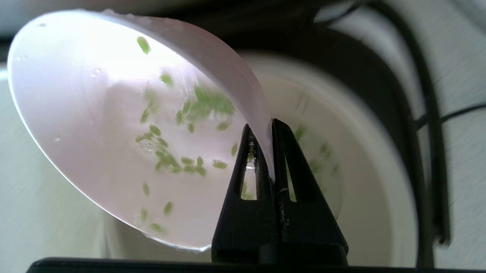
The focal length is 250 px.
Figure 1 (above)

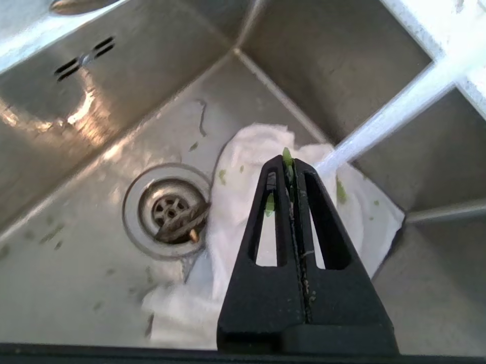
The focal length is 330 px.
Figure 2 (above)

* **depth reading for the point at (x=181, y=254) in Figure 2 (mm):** 415
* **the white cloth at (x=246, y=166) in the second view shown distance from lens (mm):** 447
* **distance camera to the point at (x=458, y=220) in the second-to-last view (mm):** 262
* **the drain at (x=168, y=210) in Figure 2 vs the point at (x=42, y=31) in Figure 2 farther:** drain at (x=168, y=210) in Figure 2
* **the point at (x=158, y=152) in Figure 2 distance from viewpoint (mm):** 429
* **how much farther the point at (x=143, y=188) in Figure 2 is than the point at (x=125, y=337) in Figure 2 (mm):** 55
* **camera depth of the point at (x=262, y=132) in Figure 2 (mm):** 463
